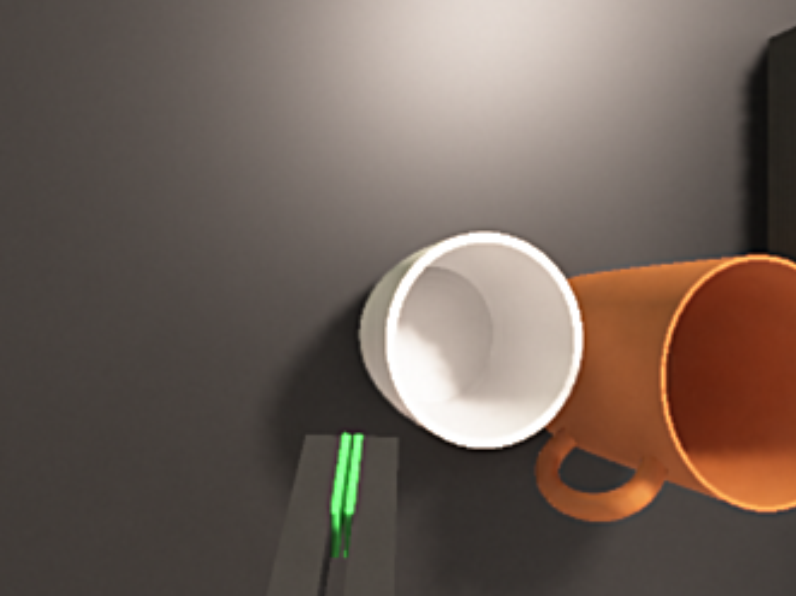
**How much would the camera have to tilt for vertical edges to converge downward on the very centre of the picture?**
17°.

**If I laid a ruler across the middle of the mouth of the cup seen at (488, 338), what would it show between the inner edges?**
0.075 meters.

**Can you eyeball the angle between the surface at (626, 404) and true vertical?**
0°.

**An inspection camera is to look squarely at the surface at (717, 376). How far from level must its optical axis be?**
1°.

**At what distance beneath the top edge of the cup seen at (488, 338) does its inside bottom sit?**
0.066 meters.

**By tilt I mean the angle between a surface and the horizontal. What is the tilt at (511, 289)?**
84°.

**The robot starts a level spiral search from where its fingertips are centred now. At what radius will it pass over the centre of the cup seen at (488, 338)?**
0.079 meters.

